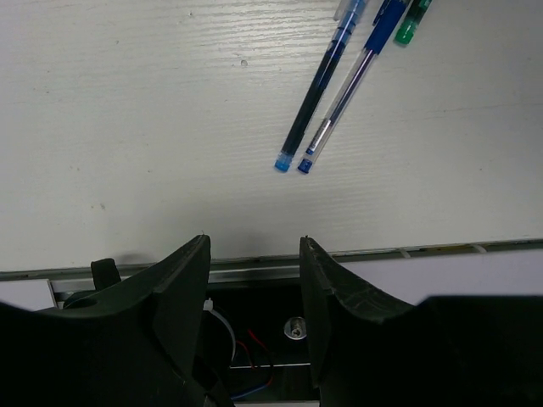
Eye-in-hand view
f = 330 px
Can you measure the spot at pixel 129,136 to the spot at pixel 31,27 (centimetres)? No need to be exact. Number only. 9
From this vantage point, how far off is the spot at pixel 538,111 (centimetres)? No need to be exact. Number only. 21
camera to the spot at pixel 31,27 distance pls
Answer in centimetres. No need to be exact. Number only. 21
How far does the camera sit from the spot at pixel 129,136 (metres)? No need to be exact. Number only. 0.22
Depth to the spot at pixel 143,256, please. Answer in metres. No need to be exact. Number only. 0.25
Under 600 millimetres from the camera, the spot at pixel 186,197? Yes
